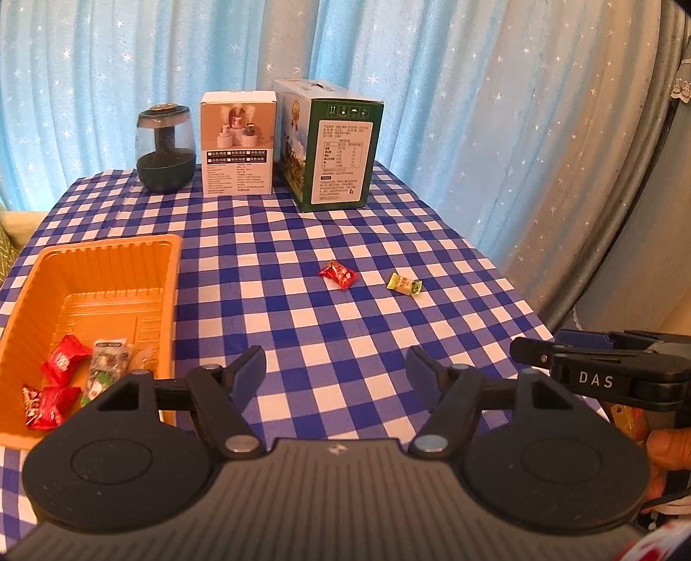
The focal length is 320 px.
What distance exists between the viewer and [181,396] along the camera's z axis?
0.084 meters

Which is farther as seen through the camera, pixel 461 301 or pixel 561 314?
pixel 561 314

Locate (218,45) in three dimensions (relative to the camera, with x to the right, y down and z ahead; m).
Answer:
(-0.307, -0.594, 0.643)

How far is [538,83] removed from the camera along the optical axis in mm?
683

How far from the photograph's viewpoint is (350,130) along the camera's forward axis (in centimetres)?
48.8

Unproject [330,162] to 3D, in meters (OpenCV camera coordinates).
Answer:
(-0.011, -0.184, 0.515)

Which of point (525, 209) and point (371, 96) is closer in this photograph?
point (371, 96)

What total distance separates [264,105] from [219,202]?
0.193 meters

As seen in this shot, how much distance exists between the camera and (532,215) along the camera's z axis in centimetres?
105.3

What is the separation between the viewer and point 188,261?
0.422m

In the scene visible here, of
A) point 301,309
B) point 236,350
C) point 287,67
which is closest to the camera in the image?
point 236,350

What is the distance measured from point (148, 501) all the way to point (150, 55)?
0.941 metres

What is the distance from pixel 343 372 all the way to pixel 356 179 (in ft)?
1.152

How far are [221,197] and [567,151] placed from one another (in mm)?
1105

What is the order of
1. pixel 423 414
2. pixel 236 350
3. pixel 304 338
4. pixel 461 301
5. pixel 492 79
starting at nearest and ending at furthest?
pixel 423 414, pixel 236 350, pixel 304 338, pixel 461 301, pixel 492 79

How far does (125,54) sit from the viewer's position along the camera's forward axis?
0.576 m

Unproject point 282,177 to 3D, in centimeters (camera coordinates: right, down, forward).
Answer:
(-11.1, -19.7, 63.9)

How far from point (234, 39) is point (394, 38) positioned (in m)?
0.412

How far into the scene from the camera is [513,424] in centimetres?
6.0

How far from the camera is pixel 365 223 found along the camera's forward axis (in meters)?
0.558

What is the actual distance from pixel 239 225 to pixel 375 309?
0.261 m

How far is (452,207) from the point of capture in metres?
0.970

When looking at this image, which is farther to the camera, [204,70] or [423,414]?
[204,70]
